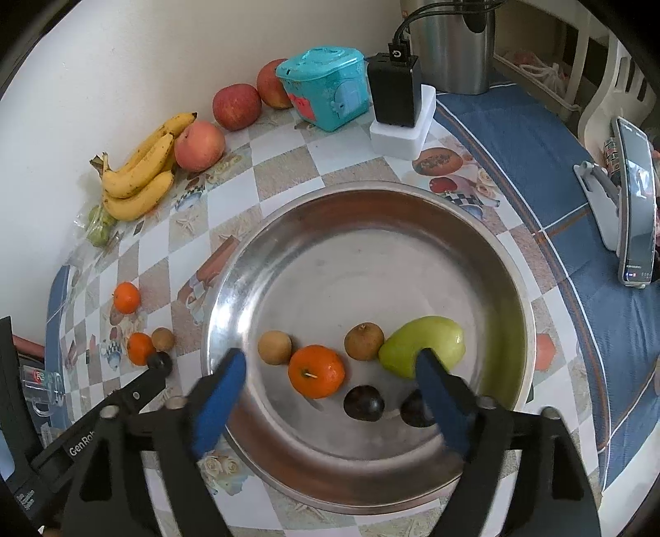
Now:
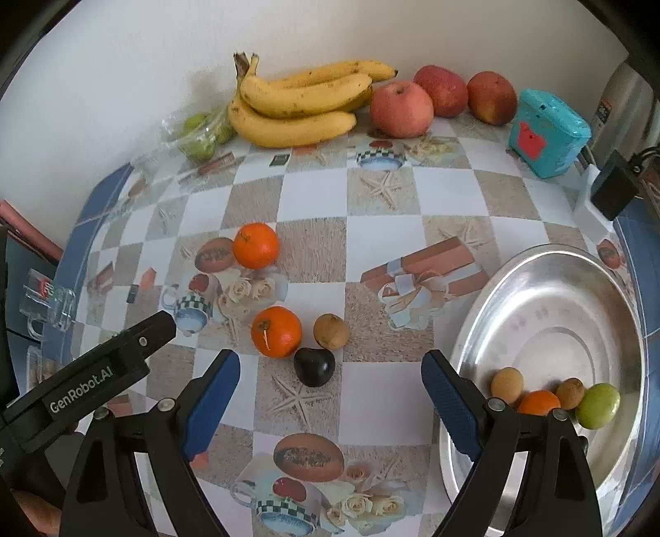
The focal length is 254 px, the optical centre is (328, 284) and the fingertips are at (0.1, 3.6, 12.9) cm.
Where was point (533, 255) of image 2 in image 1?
[269, 220]
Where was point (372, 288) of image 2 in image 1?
[183, 301]
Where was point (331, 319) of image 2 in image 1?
[157, 330]
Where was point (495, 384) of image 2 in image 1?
[260, 348]
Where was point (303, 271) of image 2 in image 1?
[152, 304]
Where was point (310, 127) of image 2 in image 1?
[145, 195]
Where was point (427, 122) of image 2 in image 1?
[214, 147]
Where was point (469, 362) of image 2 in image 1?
[233, 334]
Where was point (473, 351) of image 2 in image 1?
[237, 325]
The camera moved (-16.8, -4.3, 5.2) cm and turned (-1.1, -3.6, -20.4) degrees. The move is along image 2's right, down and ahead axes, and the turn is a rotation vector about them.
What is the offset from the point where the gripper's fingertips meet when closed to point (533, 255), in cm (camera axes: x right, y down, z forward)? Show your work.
Match in image 1: (269, 220)
Lens distortion: too large to triangulate
Estimated depth ≈ 14.2 cm
Right of the camera ≈ 15.2 cm
Down from the camera ≈ -2.2 cm
Offset = (right, down, depth) − fingertips = (15.2, -2.2, 14.2) − (0.1, 3.6, 12.9) = (15.1, -5.8, 1.3) cm
Would the fingertips close on that exact spot? no
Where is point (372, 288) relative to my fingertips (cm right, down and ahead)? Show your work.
Match in image 1: (183, 301)
Lens distortion: too large to triangulate
Estimated depth ≈ 19.3 cm
Right of the camera = (x − centre x) × depth / focal length = (372 − 328) × 19.3 / 254 = 3.3 cm
Down from the camera = (y − centre y) × depth / focal length = (288 − 284) × 19.3 / 254 = 0.3 cm
Offset = (right, down, depth) − fingertips = (3.3, 0.3, 19.3) − (0.1, 3.6, 12.9) = (3.2, -3.3, 6.4) cm
Would the fingertips close on that exact spot? no
